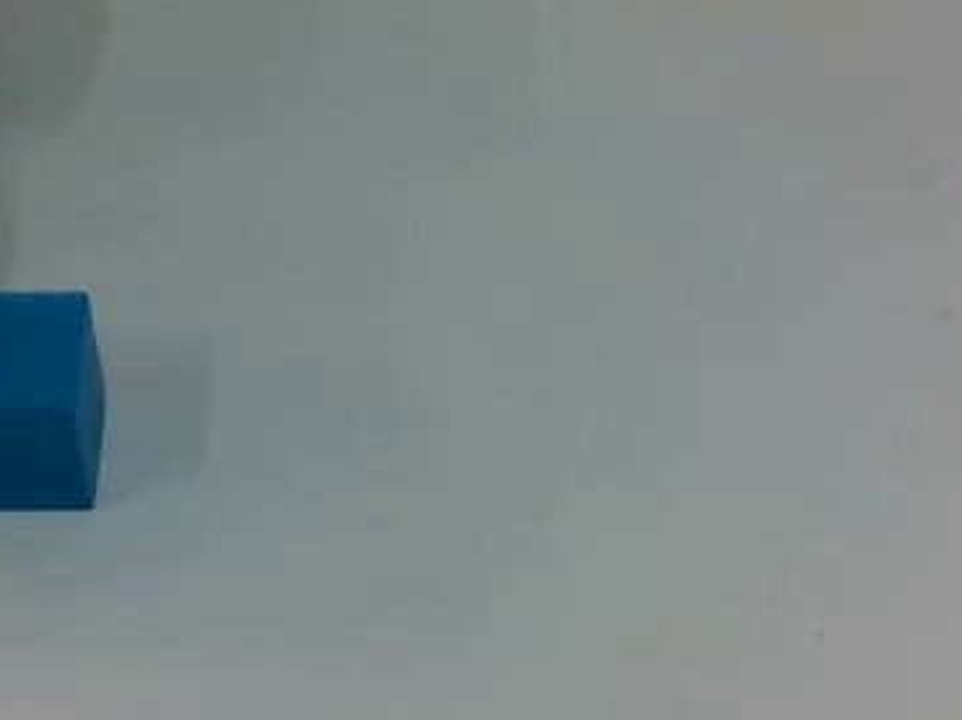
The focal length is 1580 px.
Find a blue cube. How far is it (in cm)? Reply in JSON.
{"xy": [9, 401], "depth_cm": 46.4}
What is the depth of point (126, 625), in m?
0.473
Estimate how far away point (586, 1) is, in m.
0.678
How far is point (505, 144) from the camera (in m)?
0.617
